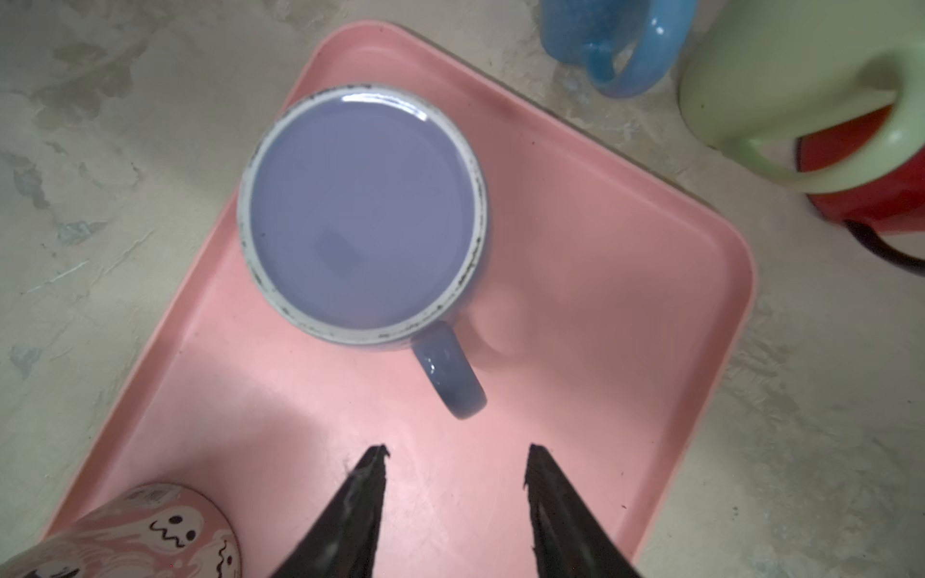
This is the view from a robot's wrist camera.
[request] Placing a thin print of this photo face up on a lightbox and looking down, which side would the pink ghost-printed ceramic mug @ column 159, row 532 appear on: left or right?
a. left
b. right
[reply] a. left
[request] From the camera's perspective, should a hand pushing the pale green mug @ column 795, row 65 sideways away from the gripper start on its left or right side?
a. right
b. left
[reply] b. left
[request] Horizontally in the camera view, the space between the pale green mug @ column 795, row 65 and the pink ghost-printed ceramic mug @ column 159, row 532 lies on which side of the pale green mug @ column 795, row 65, left or right?
a. left
b. right
[reply] a. left
[request] Which has less clearance from the photo's bottom edge, the pink ghost-printed ceramic mug @ column 159, row 532 or the pale green mug @ column 795, row 65?
a. the pale green mug
b. the pink ghost-printed ceramic mug
[reply] b. the pink ghost-printed ceramic mug
